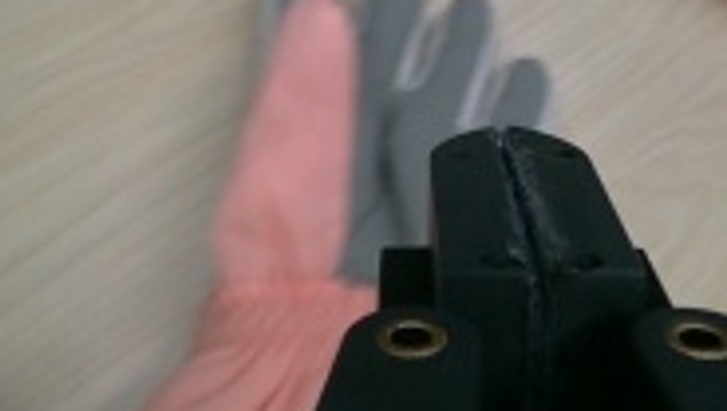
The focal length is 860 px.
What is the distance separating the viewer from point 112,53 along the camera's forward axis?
0.334 meters

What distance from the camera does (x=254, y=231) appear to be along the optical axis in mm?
256

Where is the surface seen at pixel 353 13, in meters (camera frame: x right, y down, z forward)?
(-0.004, -0.080, 0.356)

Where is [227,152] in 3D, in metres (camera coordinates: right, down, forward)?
(-0.049, -0.020, 0.319)

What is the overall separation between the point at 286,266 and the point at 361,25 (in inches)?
4.39

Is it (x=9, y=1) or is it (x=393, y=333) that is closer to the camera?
(x=393, y=333)

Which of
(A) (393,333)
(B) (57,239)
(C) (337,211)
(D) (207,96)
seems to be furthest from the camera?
(D) (207,96)

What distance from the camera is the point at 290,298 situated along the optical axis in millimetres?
251

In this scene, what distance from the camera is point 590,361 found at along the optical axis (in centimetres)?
7.8

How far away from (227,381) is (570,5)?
0.229 meters

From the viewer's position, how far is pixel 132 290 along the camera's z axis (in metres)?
0.291

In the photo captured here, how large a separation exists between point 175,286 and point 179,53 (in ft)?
0.319

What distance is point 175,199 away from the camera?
308 millimetres

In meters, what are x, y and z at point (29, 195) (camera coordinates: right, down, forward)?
(-0.114, -0.004, 0.303)

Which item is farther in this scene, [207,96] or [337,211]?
[207,96]

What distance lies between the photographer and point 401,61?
0.314m

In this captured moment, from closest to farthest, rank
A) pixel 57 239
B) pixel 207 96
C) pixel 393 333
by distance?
pixel 393 333, pixel 57 239, pixel 207 96

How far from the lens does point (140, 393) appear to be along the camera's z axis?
0.276 metres

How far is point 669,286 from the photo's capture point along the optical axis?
31.1cm

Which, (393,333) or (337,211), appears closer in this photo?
(393,333)

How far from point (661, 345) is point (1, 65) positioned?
309 millimetres

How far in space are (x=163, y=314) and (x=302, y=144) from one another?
7.5cm

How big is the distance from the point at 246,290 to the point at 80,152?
0.100m
